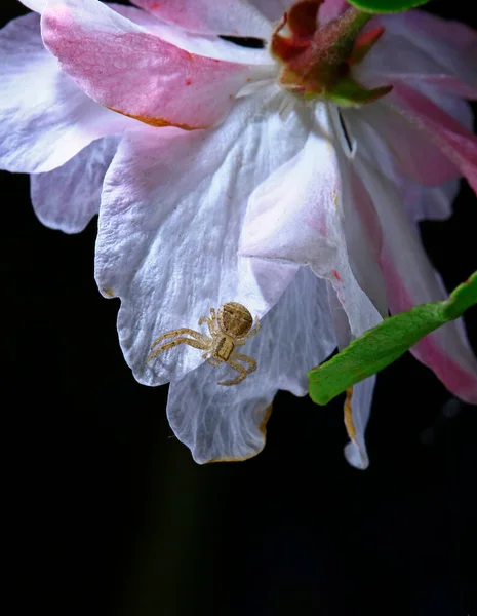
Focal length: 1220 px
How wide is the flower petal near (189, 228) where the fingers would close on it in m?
0.016 m.
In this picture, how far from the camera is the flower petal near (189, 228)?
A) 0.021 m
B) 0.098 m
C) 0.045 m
B) 0.098 m
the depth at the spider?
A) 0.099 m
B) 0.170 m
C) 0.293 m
A) 0.099 m
